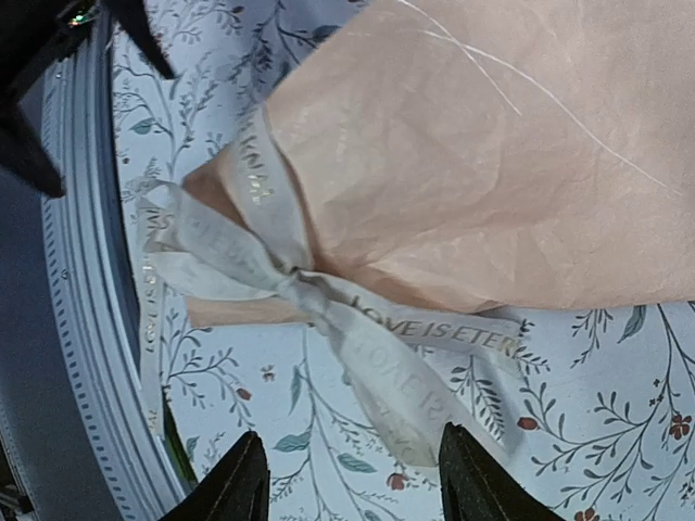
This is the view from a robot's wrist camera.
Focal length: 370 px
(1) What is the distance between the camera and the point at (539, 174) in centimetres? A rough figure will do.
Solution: Roughly 13 cm
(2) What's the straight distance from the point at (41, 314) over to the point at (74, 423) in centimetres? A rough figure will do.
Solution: Roughly 13 cm
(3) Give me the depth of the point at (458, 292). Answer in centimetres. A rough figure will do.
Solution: Roughly 15 cm
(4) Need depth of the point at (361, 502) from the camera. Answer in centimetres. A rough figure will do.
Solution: Roughly 19 cm
